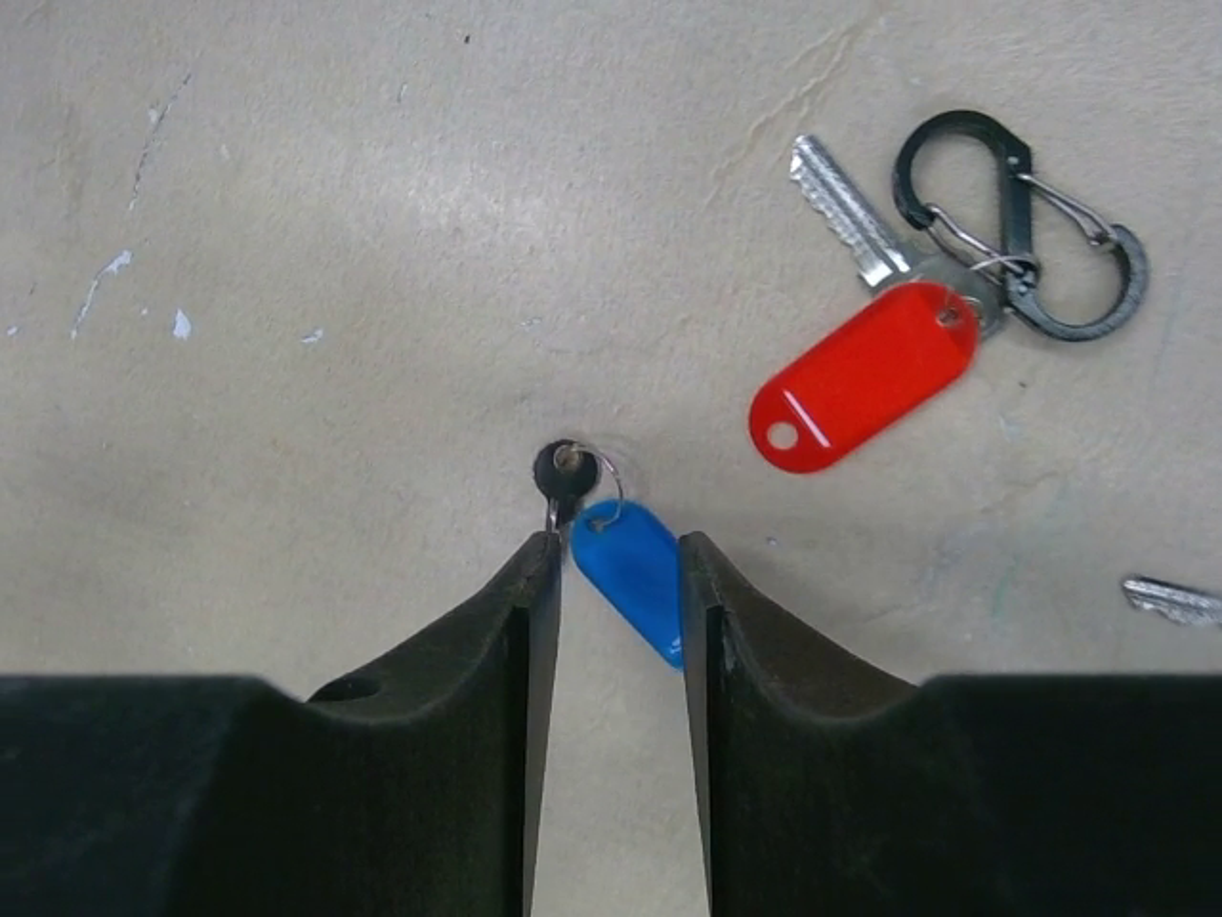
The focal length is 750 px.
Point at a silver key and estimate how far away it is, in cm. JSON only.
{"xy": [888, 262], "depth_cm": 14.5}
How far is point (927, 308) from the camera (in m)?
0.14
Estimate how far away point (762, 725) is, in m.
0.06
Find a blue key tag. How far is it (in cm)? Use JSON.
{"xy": [625, 554], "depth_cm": 16.8}
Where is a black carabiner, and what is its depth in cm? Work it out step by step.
Location: (1016, 182)
Opposite edges: (910, 135), (1127, 319)
Apparent size = sqrt((1127 - 910)^2 + (319 - 135)^2) = 285 px
Actual size: about 5.1 cm
Depth = focal length * actual size / apparent size = 750 * 5.1 / 285 = 13.4 cm
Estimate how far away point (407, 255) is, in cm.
16.8
